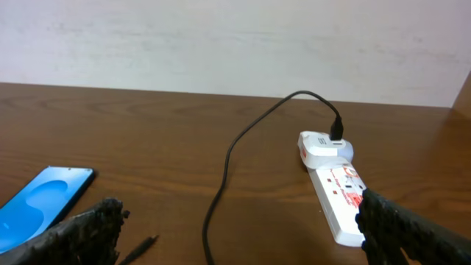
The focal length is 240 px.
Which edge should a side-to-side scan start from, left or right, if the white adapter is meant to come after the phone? Left
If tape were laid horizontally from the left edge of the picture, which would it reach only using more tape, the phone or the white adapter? The white adapter
